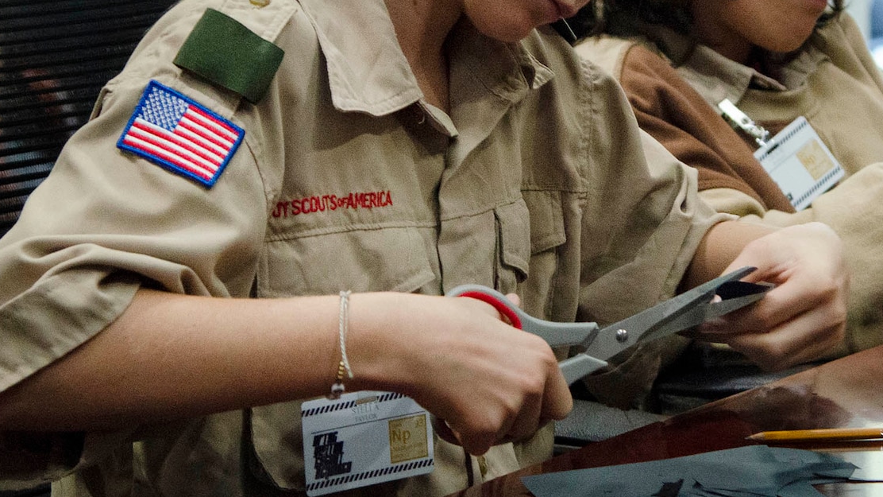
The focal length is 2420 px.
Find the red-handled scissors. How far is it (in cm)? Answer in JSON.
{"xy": [626, 328], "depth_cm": 150.4}
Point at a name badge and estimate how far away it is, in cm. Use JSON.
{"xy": [363, 440], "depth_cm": 153.7}
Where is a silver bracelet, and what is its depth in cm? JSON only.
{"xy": [342, 357], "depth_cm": 137.3}
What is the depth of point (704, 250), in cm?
179.9
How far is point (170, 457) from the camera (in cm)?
153.2
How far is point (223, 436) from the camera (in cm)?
153.9
